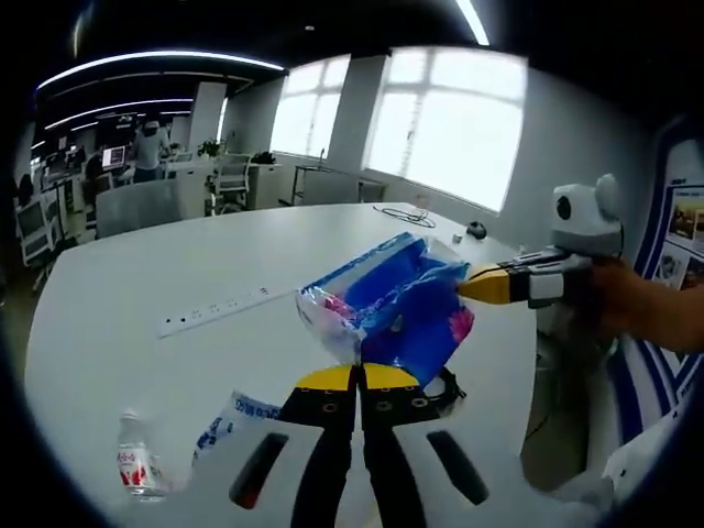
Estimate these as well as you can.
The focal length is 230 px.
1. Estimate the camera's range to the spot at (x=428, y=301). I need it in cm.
approx. 15.6 cm
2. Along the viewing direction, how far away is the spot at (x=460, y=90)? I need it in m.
approx. 1.765 m
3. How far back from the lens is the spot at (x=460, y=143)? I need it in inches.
approx. 77.4 in
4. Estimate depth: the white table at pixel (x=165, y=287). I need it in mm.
approx. 392 mm
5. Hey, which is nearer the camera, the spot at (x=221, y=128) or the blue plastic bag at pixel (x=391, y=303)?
the blue plastic bag at pixel (x=391, y=303)
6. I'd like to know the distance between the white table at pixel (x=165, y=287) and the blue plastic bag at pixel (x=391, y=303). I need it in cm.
approx. 52.4 cm
